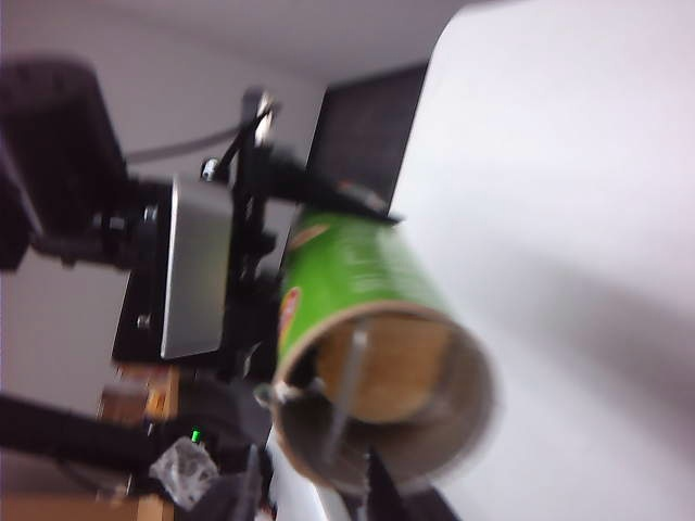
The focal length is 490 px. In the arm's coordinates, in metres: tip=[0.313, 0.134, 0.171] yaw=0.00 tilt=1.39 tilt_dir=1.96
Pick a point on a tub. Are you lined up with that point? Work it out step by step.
Tub: at (380, 402)
Where the gripper would land if lowered vertically: right of the picture
Gap right in the picture ≈ -0.054 m
Gap up in the picture ≈ 0.032 m
Picture right, in the arm's axes = (cos(yaw), sin(yaw)) = (cos(0.00), sin(0.00)) = (1.000, 0.000)
Picture up, in the arm's axes = (-sin(yaw), cos(yaw)) = (0.000, 1.000)
Move = gap right × picture right + gap up × picture up = -0.054 × (1.000, 0.000) + 0.032 × (0.000, 1.000) = (-0.054, 0.032) m
Target = tip + move = (0.313, 0.134) + (-0.054, 0.032) = (0.259, 0.166) m
Distance to move = √((-0.054)² + 0.032²) = 0.063 m
Lined up (within 0.02 m)? 0.063 ≥ 0.02, so no
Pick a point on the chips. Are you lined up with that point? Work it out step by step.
Chips: at (397, 376)
Where the gripper would land if lowered vertically: right of the picture
Gap right in the picture ≈ -0.044 m
Gap up in the picture ≈ 0.038 m
Picture right, in the arm's axes = (cos(yaw), sin(yaw)) = (cos(0.00), sin(0.00)) = (1.000, 0.000)
Picture up, in the arm's axes = (-sin(yaw), cos(yaw)) = (0.000, 1.000)
Move = gap right × picture right + gap up × picture up = -0.044 × (1.000, 0.000) + 0.038 × (0.000, 1.000) = (-0.044, 0.038) m
Target = tip + move = (0.313, 0.134) + (-0.044, 0.038) = (0.269, 0.172) m
Distance to move = √((-0.044)² + 0.038²) = 0.058 m
Lined up (within 0.02 m)? 0.058 ≥ 0.02, so no
